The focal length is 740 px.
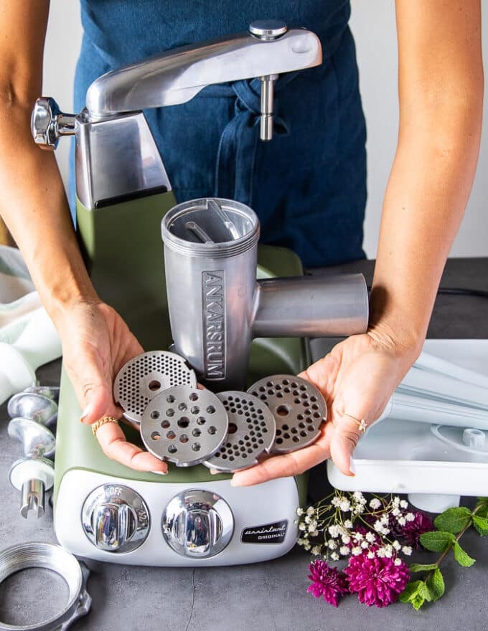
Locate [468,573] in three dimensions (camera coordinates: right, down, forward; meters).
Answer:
(0.21, 0.24, 0.69)

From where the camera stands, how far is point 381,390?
0.69m

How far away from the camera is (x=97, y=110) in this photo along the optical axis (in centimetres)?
67

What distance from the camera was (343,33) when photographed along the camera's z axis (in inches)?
38.5

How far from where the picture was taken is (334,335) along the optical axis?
746 mm

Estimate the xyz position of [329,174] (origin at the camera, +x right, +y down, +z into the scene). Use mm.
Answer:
(119, -195, 1028)

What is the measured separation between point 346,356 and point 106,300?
26cm

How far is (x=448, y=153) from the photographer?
79 cm

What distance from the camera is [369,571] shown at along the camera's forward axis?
0.65m

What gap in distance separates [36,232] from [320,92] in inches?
16.1

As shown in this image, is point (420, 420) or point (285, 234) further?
point (285, 234)

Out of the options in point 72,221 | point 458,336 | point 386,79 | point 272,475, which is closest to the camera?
point 272,475

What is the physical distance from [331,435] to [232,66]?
1.08 feet

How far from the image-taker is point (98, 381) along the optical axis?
659 millimetres

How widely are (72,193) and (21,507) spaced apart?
46 centimetres

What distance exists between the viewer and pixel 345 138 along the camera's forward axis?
104 cm

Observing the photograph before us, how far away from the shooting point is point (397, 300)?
0.78m

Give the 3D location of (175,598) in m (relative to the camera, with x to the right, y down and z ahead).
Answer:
(-0.06, 0.25, 0.66)

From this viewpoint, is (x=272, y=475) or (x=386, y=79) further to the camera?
(x=386, y=79)

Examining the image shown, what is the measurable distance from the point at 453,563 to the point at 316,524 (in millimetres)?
143

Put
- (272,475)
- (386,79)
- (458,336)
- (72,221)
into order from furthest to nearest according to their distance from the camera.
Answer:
1. (386,79)
2. (458,336)
3. (72,221)
4. (272,475)

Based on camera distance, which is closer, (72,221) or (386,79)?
(72,221)

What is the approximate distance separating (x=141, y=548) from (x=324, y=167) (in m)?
0.58
